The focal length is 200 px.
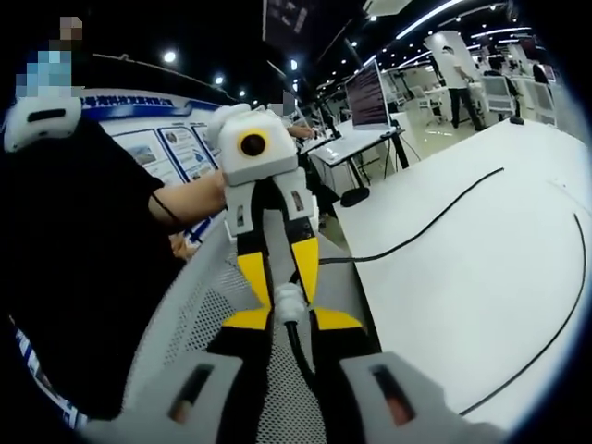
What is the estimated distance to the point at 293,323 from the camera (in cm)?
11.8

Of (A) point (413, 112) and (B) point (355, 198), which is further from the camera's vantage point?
(A) point (413, 112)

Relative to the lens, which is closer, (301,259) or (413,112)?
(301,259)

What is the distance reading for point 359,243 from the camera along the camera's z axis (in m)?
0.423

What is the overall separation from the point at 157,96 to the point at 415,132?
5.357 meters

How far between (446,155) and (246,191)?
27.62 inches

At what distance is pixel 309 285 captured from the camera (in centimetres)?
13.6

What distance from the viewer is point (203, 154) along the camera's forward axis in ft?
10.882

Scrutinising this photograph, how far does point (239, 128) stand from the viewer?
0.151m

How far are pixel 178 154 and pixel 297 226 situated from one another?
338.2 cm

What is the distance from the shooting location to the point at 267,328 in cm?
8.8

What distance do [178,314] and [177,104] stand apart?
4.233m

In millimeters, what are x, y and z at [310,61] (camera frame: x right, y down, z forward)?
(392, -4435, 3929)

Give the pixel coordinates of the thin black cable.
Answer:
(298, 355)

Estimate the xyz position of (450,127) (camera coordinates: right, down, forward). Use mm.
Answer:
(3320, -2104, 2827)

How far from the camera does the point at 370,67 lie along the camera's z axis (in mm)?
492

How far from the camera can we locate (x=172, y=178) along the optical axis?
245.7 centimetres

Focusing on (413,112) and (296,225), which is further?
(413,112)
